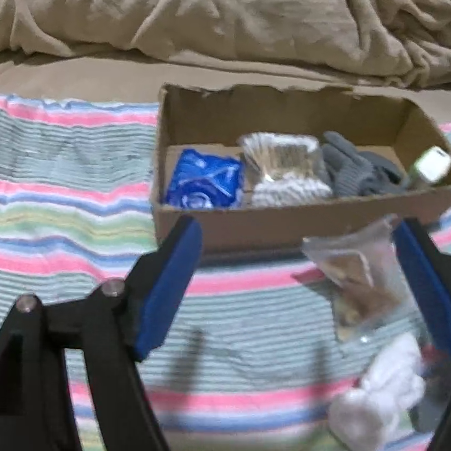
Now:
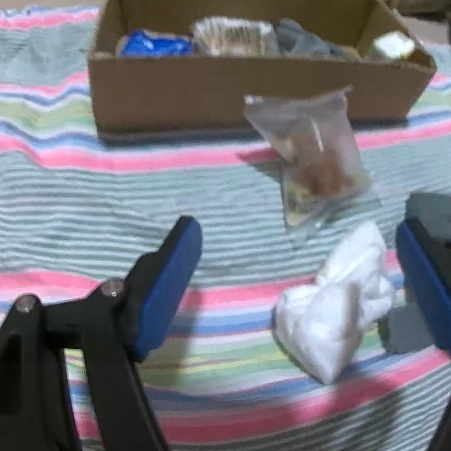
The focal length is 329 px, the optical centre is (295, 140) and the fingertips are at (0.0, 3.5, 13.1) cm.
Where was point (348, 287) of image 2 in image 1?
[387, 388]
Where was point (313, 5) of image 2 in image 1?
[353, 111]
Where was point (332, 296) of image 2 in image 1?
[374, 394]
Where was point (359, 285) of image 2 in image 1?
[396, 386]
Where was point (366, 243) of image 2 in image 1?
[403, 353]
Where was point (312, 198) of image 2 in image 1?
[360, 319]
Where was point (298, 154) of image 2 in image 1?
[349, 284]
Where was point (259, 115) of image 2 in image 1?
[315, 251]
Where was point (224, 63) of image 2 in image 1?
[284, 211]
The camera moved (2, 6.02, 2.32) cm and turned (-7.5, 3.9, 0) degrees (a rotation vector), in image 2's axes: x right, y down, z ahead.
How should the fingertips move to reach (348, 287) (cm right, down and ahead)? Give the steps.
Match in image 1: (387, 388)
Lens distortion: too large to triangulate
Depth ≈ 15.7 cm
Right of the camera ≈ 2.7 cm
Down from the camera ≈ 7.6 cm
From the fingertips = (right, down, depth) - fingertips = (2.7, 7.6, 15.7) - (0.0, 3.5, 13.1) = (2.7, 4.1, 2.6) cm
Between the fingers? no
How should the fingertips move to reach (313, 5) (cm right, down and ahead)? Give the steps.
Match in image 1: (353, 111)
Lens distortion: too large to triangulate
Depth ≈ 29.8 cm
Right of the camera ≈ 1.7 cm
Down from the camera ≈ -13.1 cm
From the fingertips = (right, down, depth) - fingertips = (1.7, -13.1, 29.8) - (0.0, 3.5, 13.1) = (1.7, -16.6, 16.7) cm
Between the fingers? no
